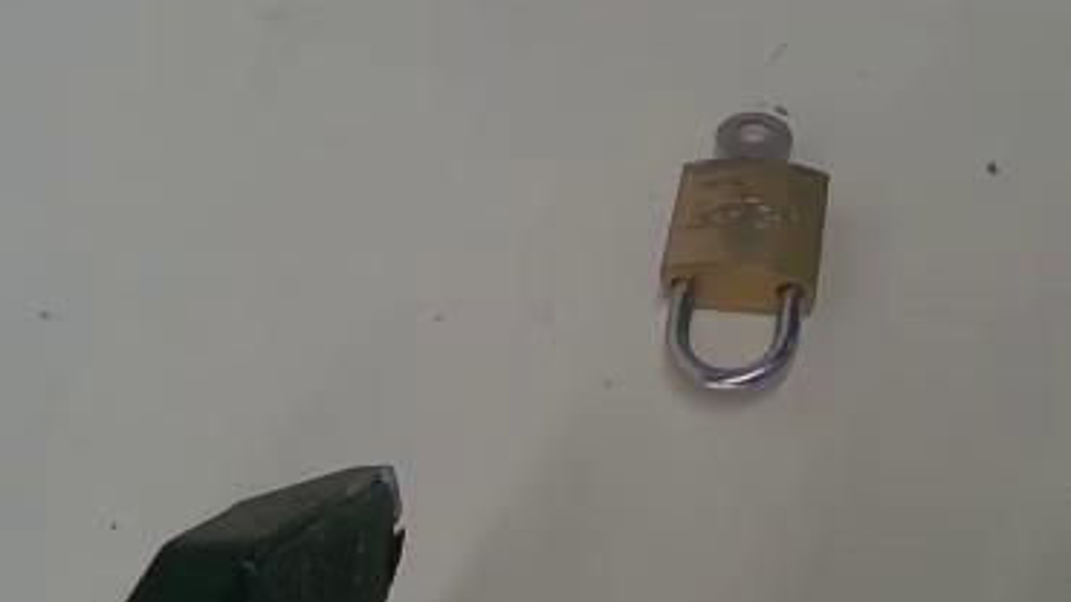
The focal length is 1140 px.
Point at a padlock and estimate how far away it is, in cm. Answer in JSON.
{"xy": [742, 253], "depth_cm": 16.7}
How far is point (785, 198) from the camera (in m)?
0.171
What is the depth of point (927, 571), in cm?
14.3
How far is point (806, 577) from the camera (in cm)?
14.5
